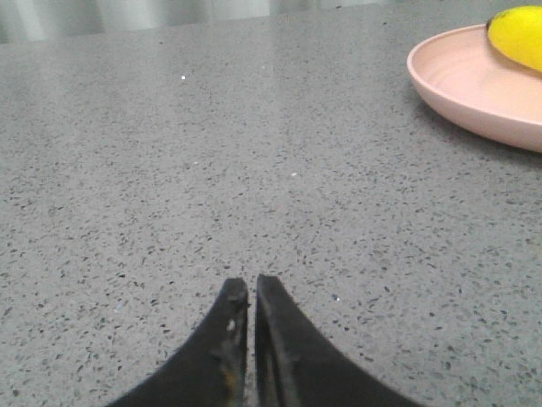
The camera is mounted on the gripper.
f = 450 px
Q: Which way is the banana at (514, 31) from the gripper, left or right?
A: right
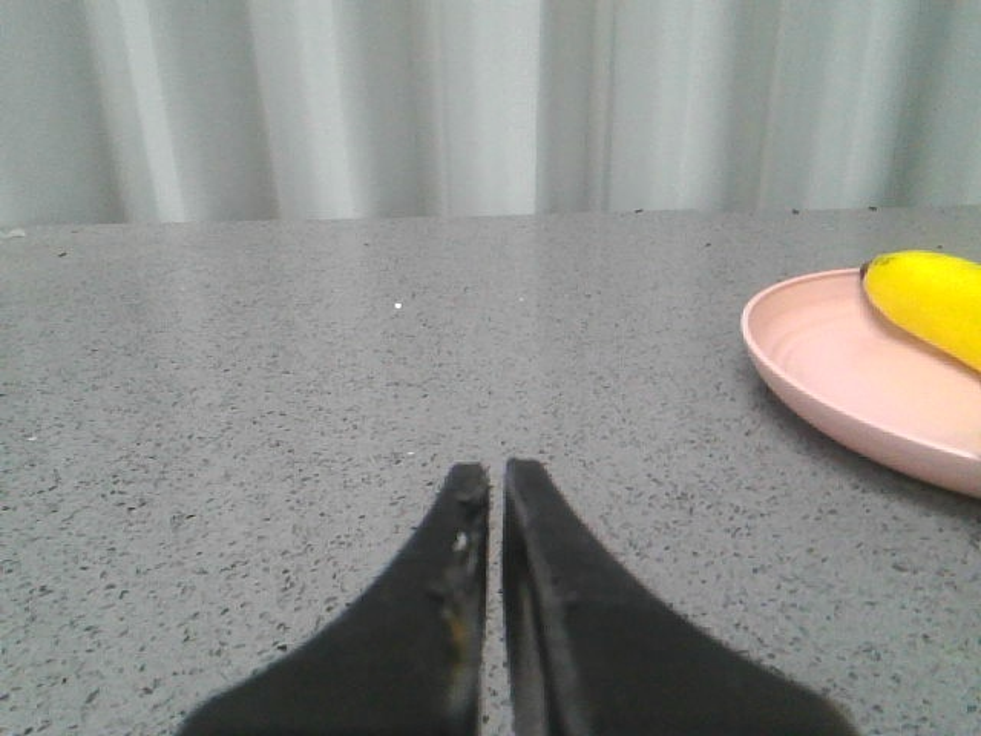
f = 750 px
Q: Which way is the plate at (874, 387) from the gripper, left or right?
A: right
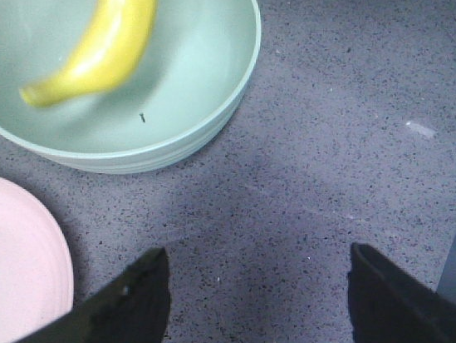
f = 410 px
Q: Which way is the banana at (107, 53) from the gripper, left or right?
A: left
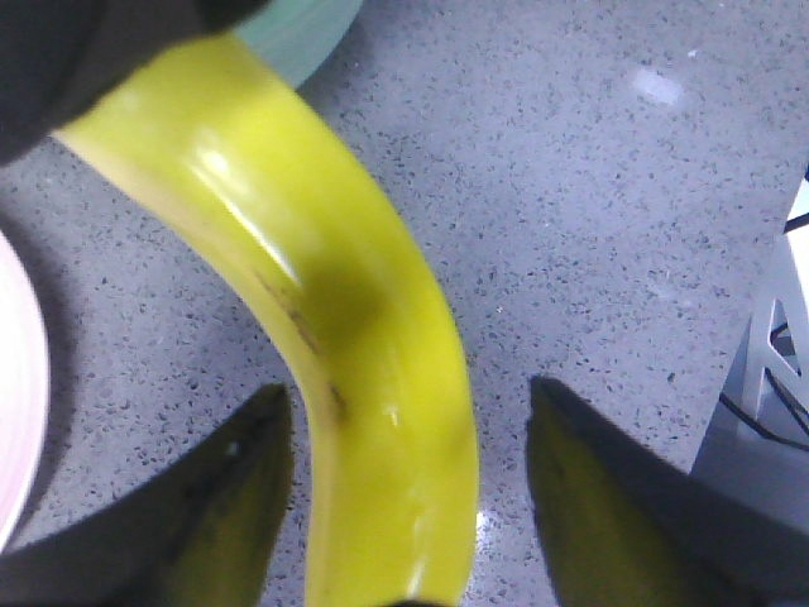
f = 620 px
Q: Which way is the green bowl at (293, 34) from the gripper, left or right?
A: left
